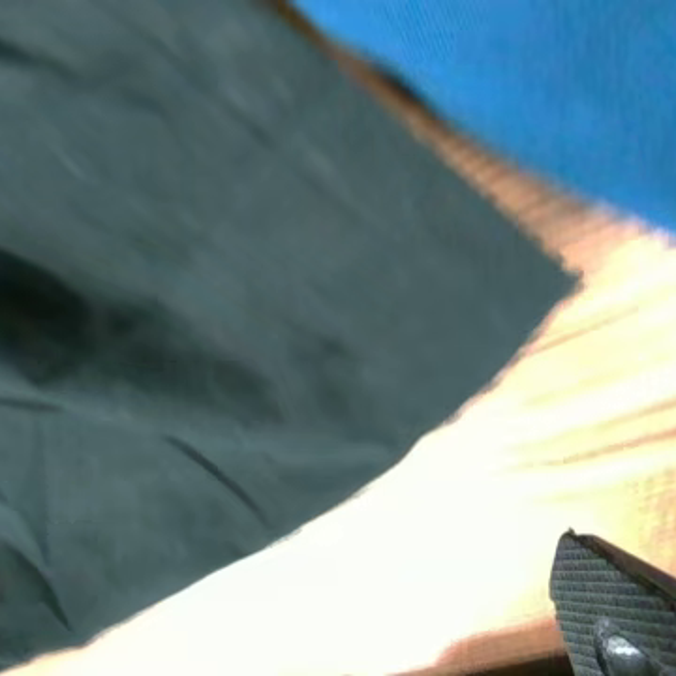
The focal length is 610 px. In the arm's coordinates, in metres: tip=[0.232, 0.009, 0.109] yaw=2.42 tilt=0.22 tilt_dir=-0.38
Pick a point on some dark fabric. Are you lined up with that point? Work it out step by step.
Dark fabric: pixel (100, 291)
Spot straight below the gripper: (353, 265)
Offset right in the picture: about -0.093 m
Offset up in the picture: about -0.020 m
Picture right, in the arm's axes = (cos(yaw), sin(yaw)) = (cos(2.42), sin(2.42)) = (-0.751, 0.661)
Picture up, in the arm's axes = (-sin(yaw), cos(yaw)) = (-0.661, -0.751)
Move = offset right * picture right + offset up * picture up = -0.093 * (-0.751, 0.661) + (-0.020) * (-0.661, -0.751) = (0.083, -0.046) m
Goal = tip + move = (0.232, 0.009) + (0.083, -0.046) = (0.315, -0.037) m
Distance to move = sqrt(0.083^2 + (-0.046)^2) = 0.095 m
Lined up (within 0.02 m)? 0.095 >= 0.02, so no
